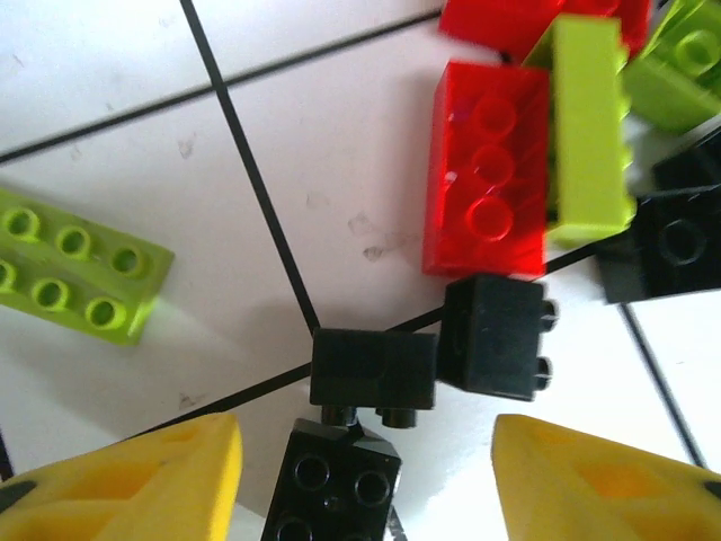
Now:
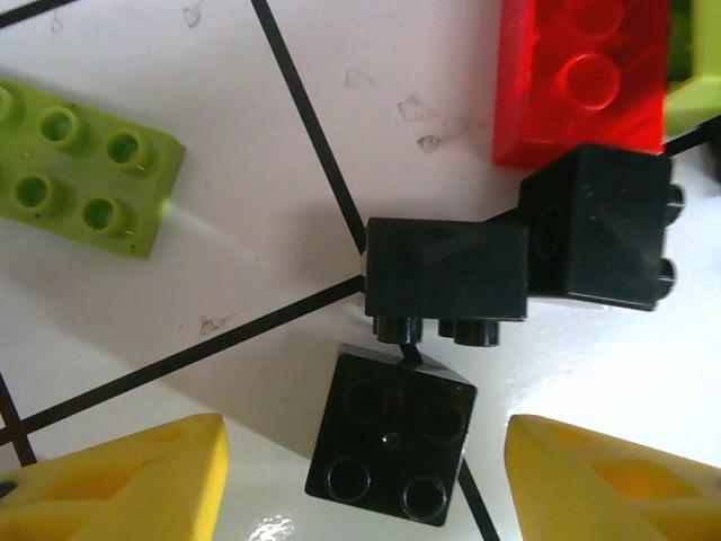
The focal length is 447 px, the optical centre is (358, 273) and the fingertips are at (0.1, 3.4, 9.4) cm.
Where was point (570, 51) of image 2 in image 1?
[475, 195]
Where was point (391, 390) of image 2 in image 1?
[332, 462]
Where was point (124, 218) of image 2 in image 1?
[122, 315]
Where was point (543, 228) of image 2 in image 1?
[458, 329]
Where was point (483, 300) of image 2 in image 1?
[402, 395]
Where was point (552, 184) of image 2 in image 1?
[461, 297]
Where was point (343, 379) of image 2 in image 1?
[293, 453]
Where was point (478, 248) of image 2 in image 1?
[398, 354]
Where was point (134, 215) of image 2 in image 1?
[130, 312]
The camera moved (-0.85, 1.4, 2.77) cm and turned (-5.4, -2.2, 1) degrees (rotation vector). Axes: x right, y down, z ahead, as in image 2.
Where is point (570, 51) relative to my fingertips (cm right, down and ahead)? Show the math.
Same point in image 1: (475, 195)
Lens distortion: small
With the camera's turn undone = (475, 195) rotated by (5.4, 2.2, -1) degrees = (494, 147)
Shift in y = 147 - 51 = 96 px
Pixels from centre = 147 - 273 = -126 px
Depth = (focal length * move down - pixels from centre * move ahead) / shift = (447 * 1.4 - (-126) * 2.77) / 96 = (625.8 - (-349.02)) / 96 = 974.82 / 96 = 10.2 cm
Right of the camera = (x - centre x) * depth / focal length = (570 - 358) * 10.2 / 447 = 4.8 cm
Down from the camera = (y - centre y) * depth / focal length = (51 - 273) * 10.2 / 447 = -5.1 cm
Offset = (right, down, depth) - fingertips = (4.8, -5.1, 10.2) - (0.1, 3.4, 9.4) = (4.7, -8.5, 0.8) cm
Between the fingers? no
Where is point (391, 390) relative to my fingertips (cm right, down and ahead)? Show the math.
Same point in image 1: (332, 462)
Lens distortion: small
With the camera's turn undone = (332, 462) rotated by (5.4, 2.2, -1) degrees = (353, 414)
Shift in x = 353 - 391 = -38 px
Pixels from centre = 353 - 358 = -5 px
Depth = (focal length * move right - pixels from centre * move ahead) / shift = (447 * (-0.85) - (-5) * 2.77) / (-38) = (-379.95 - (-13.85)) / (-38) = -366.1 / (-38) = 9.6 cm
Right of the camera = (x - centre x) * depth / focal length = (391 - 358) * 9.6 / 447 = 0.7 cm
Down from the camera = (y - centre y) * depth / focal length = (390 - 273) * 9.6 / 447 = 2.5 cm
Offset = (right, down, depth) - fingertips = (0.7, 2.5, 9.6) - (0.1, 3.4, 9.4) = (0.6, -0.9, 0.2) cm
Between the fingers? maybe
